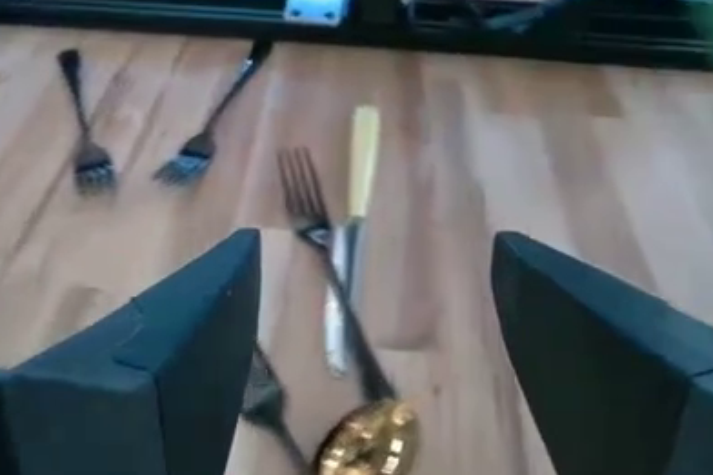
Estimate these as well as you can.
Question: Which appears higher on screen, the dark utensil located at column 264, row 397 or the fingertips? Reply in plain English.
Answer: In the image, the fingertips appear higher than the dark utensil located at column 264, row 397.

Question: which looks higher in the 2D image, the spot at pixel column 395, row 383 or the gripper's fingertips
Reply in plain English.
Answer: In the 2D image, the gripper's fingertips appear higher than the spot at pixel column 395, row 383.

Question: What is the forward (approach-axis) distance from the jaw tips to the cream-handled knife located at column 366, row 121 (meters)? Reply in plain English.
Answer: The forward distance from the fingertips along the tool axis to the cream-handled knife located at column 366, row 121 is 0.352 m.

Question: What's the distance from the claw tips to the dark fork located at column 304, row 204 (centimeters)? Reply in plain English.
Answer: The gap from the gripper tips to the dark fork located at column 304, row 204 is around 29.7 cm.

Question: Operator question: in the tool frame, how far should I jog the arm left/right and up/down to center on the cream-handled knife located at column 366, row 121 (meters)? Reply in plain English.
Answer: To center the cream-handled knife located at column 366, row 121 on the tool axis, the gripper moves 0.028 m to the right and 0.071 m down.

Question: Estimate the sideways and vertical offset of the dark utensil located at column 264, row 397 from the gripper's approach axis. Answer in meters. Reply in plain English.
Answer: The sideways and vertical offset from the gripper's axis to the dark utensil located at column 264, row 397 is 0.038 m to the left and 0.162 m down.

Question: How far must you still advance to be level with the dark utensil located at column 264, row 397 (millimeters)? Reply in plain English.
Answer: Projected onto the approach axis, the distance from the fingertips to the dark utensil located at column 264, row 397 comes to 148 mm.

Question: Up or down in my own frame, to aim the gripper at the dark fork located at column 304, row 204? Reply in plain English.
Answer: In the tool frame, pointing straight at the dark fork located at column 304, row 204 requires the gripper to move down.

